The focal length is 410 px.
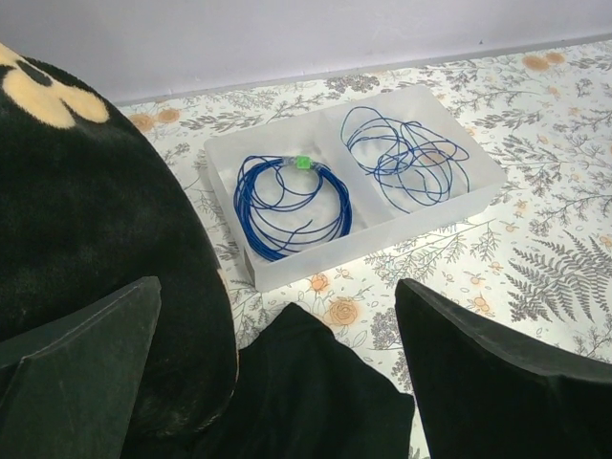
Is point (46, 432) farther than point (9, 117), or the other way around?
point (9, 117)

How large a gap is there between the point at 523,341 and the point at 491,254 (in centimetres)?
40.1

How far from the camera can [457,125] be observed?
1.634 feet

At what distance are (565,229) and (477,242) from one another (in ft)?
0.362

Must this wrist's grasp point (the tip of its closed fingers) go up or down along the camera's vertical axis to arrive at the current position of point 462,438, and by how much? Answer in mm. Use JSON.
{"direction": "down", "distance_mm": 29}

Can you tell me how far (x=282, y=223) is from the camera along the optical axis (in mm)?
457

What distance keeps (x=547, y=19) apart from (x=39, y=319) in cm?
81.8

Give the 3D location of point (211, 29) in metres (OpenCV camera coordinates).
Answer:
(-0.122, -0.258, 0.524)

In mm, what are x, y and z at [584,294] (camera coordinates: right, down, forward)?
(291, 68, 442)

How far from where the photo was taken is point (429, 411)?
11.9 centimetres

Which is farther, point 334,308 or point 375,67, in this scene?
point 375,67

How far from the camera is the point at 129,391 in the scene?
0.388 feet

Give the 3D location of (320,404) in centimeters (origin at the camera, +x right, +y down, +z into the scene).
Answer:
(1.2, 14.3, 33.4)

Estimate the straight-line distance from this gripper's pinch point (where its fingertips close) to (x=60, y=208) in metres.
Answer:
0.132

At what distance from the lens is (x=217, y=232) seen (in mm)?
449

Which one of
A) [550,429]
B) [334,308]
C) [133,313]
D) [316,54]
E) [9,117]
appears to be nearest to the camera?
[550,429]

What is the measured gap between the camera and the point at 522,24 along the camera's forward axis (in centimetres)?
67.9

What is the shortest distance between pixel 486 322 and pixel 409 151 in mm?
458

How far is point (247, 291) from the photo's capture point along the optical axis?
413 millimetres

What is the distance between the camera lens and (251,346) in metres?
0.367

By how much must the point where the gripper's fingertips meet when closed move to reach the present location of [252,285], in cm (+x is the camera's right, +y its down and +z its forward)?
(-4.4, 3.7, 26.7)

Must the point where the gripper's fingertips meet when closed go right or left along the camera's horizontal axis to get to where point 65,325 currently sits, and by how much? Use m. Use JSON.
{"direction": "left", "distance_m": 0.047}

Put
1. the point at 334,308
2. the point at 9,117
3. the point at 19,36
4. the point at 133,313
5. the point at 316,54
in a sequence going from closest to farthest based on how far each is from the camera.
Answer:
1. the point at 133,313
2. the point at 9,117
3. the point at 334,308
4. the point at 19,36
5. the point at 316,54

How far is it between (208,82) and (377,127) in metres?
0.248

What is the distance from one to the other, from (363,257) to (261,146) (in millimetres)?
179

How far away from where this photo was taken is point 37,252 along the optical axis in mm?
189
